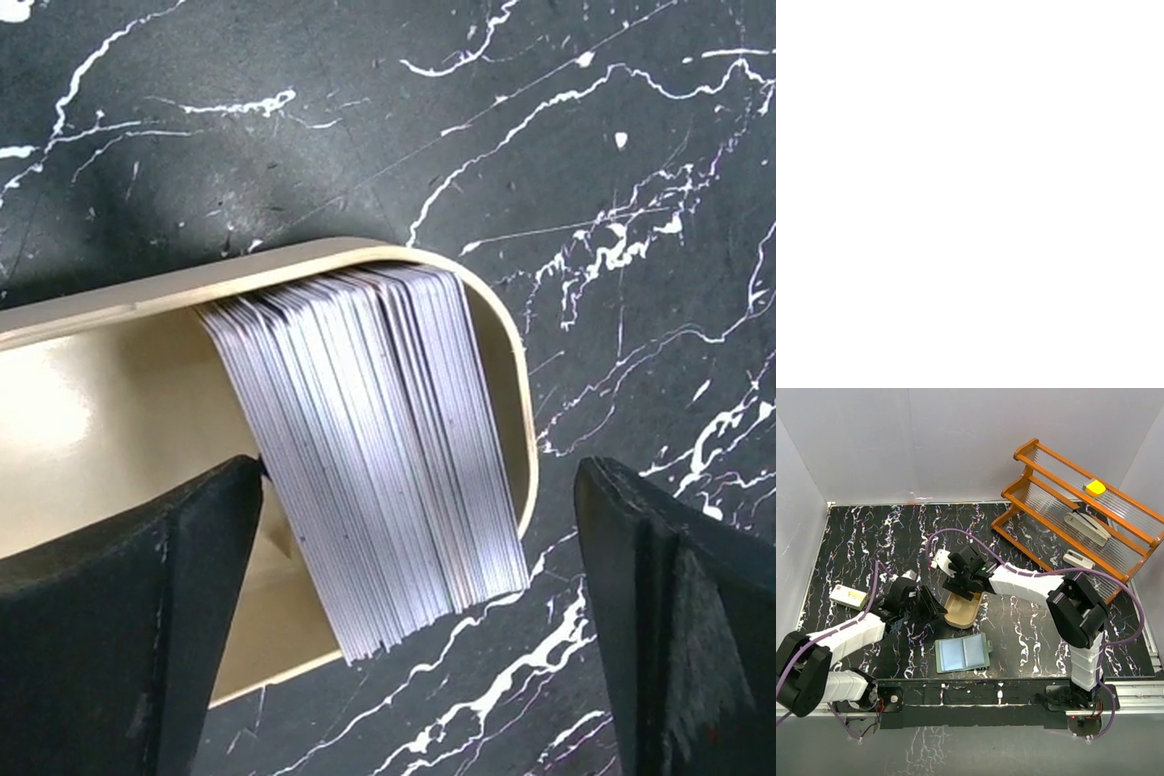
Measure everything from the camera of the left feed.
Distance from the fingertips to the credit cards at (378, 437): 1.9 centimeters.
